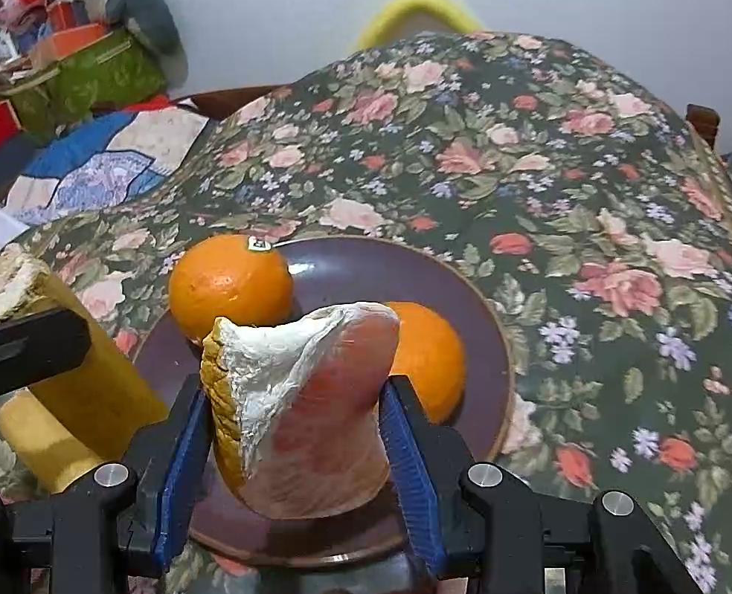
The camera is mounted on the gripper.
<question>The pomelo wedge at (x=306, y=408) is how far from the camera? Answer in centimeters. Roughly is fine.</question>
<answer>11cm</answer>
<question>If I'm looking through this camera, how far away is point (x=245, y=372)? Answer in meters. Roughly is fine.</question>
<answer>0.10m</answer>
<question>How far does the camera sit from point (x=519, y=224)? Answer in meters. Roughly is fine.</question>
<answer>0.31m</answer>
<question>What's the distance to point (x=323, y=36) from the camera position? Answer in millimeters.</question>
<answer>1321mm</answer>
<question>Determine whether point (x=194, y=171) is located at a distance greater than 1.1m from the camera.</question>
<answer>nope</answer>
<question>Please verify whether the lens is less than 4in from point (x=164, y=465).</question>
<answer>yep</answer>
